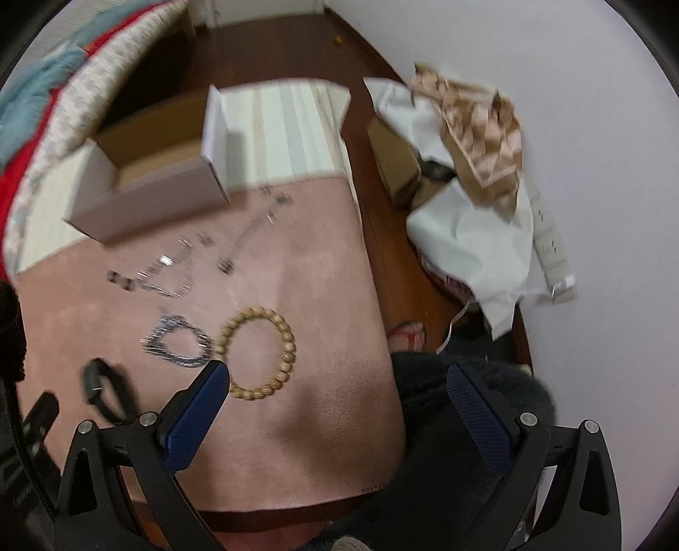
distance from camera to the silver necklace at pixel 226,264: 227 millimeters
